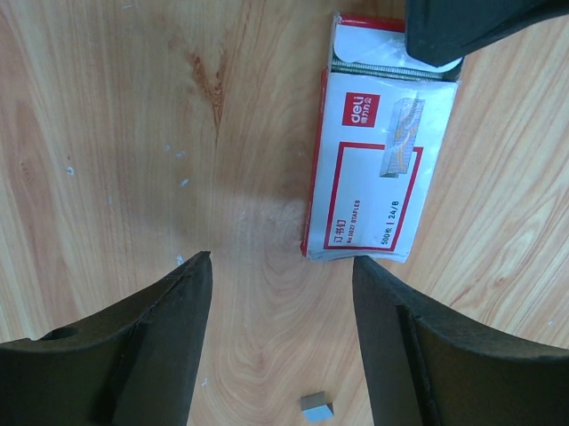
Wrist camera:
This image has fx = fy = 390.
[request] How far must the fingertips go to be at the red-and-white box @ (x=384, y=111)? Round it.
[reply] I'd put it at 7 cm.
